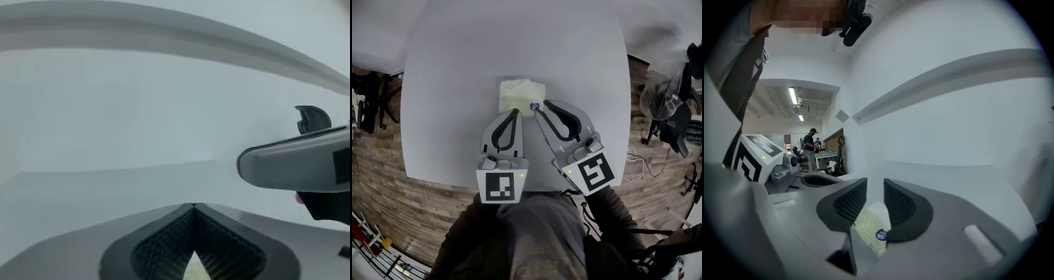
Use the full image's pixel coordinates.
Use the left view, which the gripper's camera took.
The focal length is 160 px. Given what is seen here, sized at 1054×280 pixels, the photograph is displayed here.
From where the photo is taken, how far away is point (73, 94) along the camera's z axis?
0.697 meters

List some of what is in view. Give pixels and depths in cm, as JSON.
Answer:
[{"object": "ledge", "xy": [125, 27], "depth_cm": 72.6}]

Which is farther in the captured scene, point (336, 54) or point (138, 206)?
point (336, 54)

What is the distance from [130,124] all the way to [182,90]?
323 mm

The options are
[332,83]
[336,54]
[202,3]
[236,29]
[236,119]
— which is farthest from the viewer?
[332,83]

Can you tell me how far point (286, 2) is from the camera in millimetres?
842

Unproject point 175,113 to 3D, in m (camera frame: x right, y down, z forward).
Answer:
(-0.001, -0.136, 0.848)

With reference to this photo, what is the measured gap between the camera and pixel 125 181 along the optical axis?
30.80 inches

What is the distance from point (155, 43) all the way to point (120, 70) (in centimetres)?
23.7

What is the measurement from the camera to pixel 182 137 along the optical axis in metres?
0.873

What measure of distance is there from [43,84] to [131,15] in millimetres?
528

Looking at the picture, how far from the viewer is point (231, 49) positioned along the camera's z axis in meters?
0.914

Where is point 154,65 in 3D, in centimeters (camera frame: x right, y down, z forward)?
(-11.1, -37.8, 79.3)

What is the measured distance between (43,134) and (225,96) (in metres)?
0.982

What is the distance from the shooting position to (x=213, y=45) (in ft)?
2.864

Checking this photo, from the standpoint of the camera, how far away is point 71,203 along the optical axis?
27.97 inches

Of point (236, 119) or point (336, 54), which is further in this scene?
point (336, 54)

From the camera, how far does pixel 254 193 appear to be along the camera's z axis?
3.465ft
